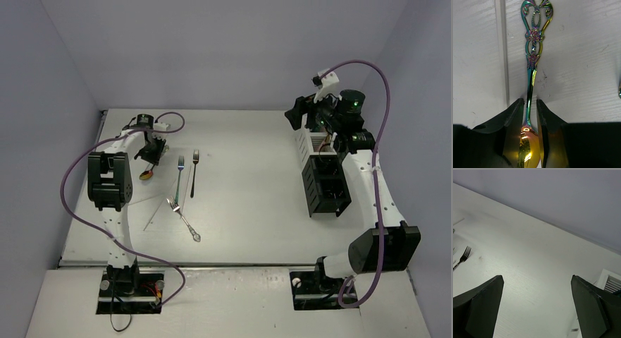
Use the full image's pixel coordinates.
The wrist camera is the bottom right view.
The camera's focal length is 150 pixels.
how far sideways is the white container near (602, 281) from the tool tip
Answer: right: 15.4 centimeters
How much does the wrist need to advance for the fingertips to be even with the white container near (602, 281)?
Answer: around 10.5 centimeters
